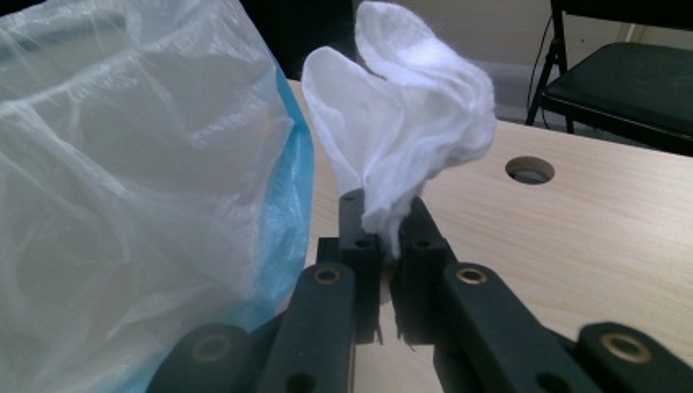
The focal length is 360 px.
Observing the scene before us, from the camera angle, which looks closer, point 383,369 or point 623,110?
point 383,369

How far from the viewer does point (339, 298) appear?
0.211 feet

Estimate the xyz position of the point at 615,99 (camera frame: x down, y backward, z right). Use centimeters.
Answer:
(-23.6, -85.8, 65.6)

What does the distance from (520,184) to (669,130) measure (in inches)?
26.76

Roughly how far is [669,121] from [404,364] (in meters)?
0.897

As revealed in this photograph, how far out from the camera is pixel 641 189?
0.346 m

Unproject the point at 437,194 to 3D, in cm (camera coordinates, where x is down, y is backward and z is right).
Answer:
(-0.2, -38.8, 10.0)

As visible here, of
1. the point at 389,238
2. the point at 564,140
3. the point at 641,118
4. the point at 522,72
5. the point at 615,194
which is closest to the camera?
the point at 389,238

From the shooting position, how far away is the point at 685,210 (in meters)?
0.320

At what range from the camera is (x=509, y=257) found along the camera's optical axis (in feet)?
1.033

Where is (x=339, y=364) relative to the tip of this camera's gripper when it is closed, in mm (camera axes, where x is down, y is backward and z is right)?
(17, 62, -10)

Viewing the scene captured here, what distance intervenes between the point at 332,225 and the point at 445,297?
31.3cm

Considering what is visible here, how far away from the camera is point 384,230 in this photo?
0.283ft

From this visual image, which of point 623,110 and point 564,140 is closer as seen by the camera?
point 564,140

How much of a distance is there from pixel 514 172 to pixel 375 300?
372 millimetres

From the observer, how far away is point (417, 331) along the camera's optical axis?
8.1cm

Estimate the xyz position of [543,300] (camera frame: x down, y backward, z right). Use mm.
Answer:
(83, -281, 157)

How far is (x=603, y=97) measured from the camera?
2.850ft

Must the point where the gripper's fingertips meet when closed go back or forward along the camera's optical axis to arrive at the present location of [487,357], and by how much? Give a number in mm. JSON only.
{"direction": "back", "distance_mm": 59}

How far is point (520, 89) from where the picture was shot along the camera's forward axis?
165.9 centimetres

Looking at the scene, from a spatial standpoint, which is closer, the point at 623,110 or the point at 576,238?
the point at 576,238

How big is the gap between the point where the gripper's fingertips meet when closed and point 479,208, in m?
0.281

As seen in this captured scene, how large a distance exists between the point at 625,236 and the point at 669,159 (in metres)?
0.131

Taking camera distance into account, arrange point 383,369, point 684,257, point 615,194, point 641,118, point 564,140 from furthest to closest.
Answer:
point 641,118, point 564,140, point 615,194, point 684,257, point 383,369

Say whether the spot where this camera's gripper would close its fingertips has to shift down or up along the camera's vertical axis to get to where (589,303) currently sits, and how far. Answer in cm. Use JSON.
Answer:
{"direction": "down", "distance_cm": 7.7}

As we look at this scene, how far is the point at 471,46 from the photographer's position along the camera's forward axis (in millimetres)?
1712

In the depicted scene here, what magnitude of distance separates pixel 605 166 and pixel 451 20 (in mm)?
1564
